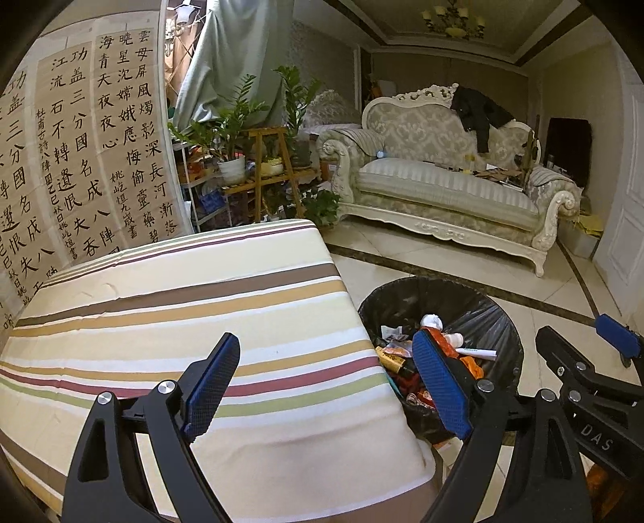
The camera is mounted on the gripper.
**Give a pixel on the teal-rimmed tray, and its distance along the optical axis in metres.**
not in this picture

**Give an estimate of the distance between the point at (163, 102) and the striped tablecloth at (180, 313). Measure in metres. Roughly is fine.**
1.05

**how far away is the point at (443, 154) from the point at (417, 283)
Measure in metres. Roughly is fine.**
1.78

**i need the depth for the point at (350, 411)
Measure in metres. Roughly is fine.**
0.17

